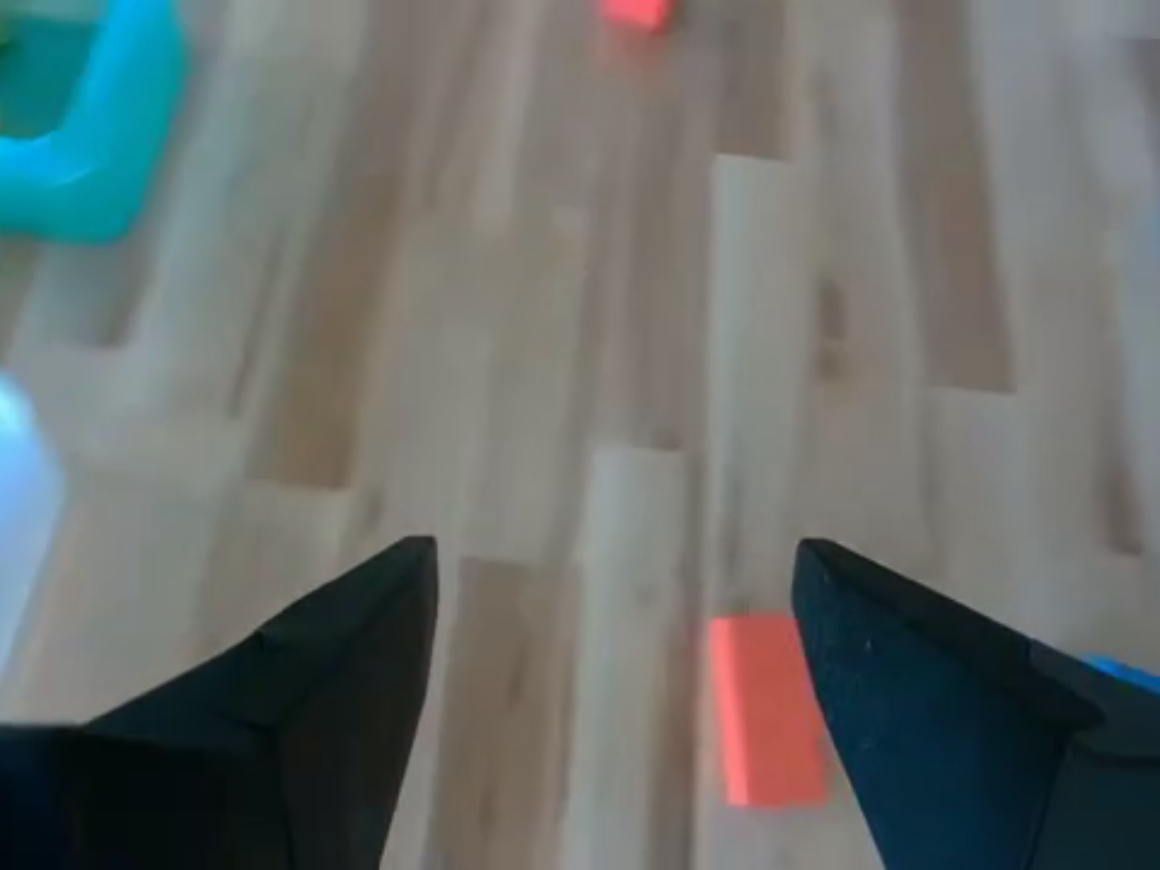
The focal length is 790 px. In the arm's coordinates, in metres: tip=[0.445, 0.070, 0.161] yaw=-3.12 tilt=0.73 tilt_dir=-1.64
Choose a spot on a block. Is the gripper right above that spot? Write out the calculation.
Block: at (764, 702)
Going straight down, the gripper lands at: (551, 679)
Gap right in the picture ≈ 0.070 m
Gap up in the picture ≈ -0.008 m
Picture right, in the arm's axes = (cos(yaw), sin(yaw)) = (cos(-3.12), sin(-3.12)) = (-1.000, -0.022)
Picture up, in the arm's axes = (-sin(yaw), cos(yaw)) = (0.022, -1.000)
Move = gap right · picture right + gap up · picture up = 0.070 · (-1.000, -0.022) + (-0.008) · (0.022, -1.000) = (-0.070, 0.006) m
Goal = tip + move = (0.445, 0.070) + (-0.070, 0.006) = (0.375, 0.076) m
Length of the move = √((-0.070)² + 0.006²) = 0.070 m
Lined up (within 0.02 m)? 0.070 ≥ 0.02, so no
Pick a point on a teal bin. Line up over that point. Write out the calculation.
Teal bin: at (25, 180)
Going straight down, the gripper lands at: (551, 679)
Gap right in the picture ≈ -0.180 m
Gap up in the picture ≈ 0.153 m
Picture right, in the arm's axes = (cos(yaw), sin(yaw)) = (cos(-3.12), sin(-3.12)) = (-1.000, -0.022)
Picture up, in the arm's axes = (-sin(yaw), cos(yaw)) = (0.022, -1.000)
Move = gap right · picture right + gap up · picture up = -0.180 · (-1.000, -0.022) + 0.153 · (0.022, -1.000) = (0.183, -0.149) m
Goal = tip + move = (0.445, 0.070) + (0.183, -0.149) = (0.628, -0.079) m
Length of the move = √(0.183² + (-0.149)²) = 0.236 m
Lined up before the move (within 0.02 m)? 0.236 ≥ 0.02, so no
